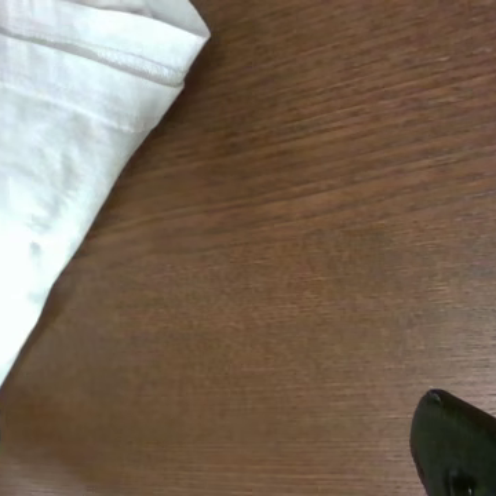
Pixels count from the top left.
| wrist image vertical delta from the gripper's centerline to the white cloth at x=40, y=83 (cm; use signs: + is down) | -5.7 |
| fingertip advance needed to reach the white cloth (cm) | 11.4 |
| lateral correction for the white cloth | left |
